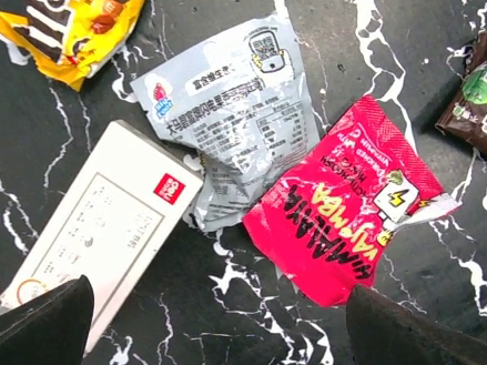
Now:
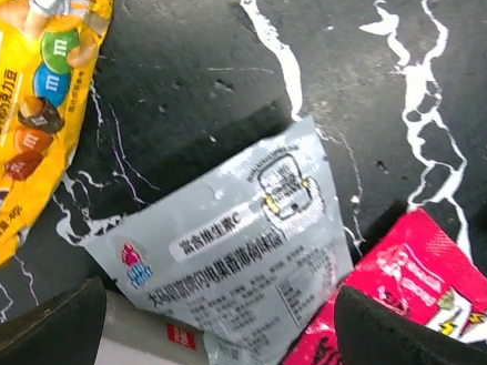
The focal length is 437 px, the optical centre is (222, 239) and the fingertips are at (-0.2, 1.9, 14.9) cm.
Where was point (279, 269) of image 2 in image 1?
[259, 108]
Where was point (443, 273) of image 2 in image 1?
[391, 155]
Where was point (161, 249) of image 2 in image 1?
[180, 86]
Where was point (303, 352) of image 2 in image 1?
[277, 195]
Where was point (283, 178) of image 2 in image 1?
[265, 45]
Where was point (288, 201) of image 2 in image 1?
[268, 61]
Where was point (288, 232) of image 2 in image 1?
[267, 83]
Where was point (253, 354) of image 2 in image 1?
[237, 180]
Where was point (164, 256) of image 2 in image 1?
[181, 92]
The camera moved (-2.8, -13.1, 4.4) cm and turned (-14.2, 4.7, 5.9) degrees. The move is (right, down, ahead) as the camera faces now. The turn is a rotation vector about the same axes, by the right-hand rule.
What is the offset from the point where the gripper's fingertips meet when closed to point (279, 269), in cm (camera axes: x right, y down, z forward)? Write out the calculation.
Same point in image 1: (259, 108)
Lens distortion: small
With the camera's turn undone = (259, 108) rotated by (14.2, -4.7, -5.9) degrees = (204, -23)
Disparity in y = -23 − 269 = -292 px
Pixels from centre = -23 − 239 = -262 px
Depth = (focal length × move down − pixels from centre × move ahead) / disparity = (437 × (-13.1) − (-262) × 4.4) / (-292) = (-5724.7 − (-1152.8)) / (-292) = -4571.9 / (-292) = 15.7 cm
Right of the camera = (x − centre x) × depth / focal length = (279 − 222) × 15.7 / 437 = 2.0 cm
Down from the camera = (y − centre y) × depth / focal length = (269 − 239) × 15.7 / 437 = 1.1 cm
From the fingertips = (right, down, depth) − fingertips = (2.0, 1.1, 15.7) − (-0.2, 1.9, 14.9) = (2.2, -0.8, 0.8) cm
Between the fingers? maybe
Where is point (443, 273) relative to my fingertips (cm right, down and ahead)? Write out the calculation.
Same point in image 1: (391, 155)
Lens distortion: small
With the camera's turn undone = (391, 155) rotated by (14.2, -4.7, -5.9) degrees = (348, 22)
Disparity in y = 22 − 273 = -251 px
Pixels from centre = 22 − 239 = -217 px
Depth = (focal length × move down − pixels from centre × move ahead) / disparity = (437 × (-13.1) − (-217) × 4.4) / (-251) = (-5724.7 − (-954.8)) / (-251) = -4769.9 / (-251) = 19.0 cm
Right of the camera = (x − centre x) × depth / focal length = (443 − 222) × 19.0 / 437 = 9.6 cm
Down from the camera = (y − centre y) × depth / focal length = (273 − 239) × 19.0 / 437 = 1.5 cm
From the fingertips = (right, down, depth) − fingertips = (9.6, 1.5, 19.0) − (-0.2, 1.9, 14.9) = (9.8, -0.4, 4.1) cm
Between the fingers? no
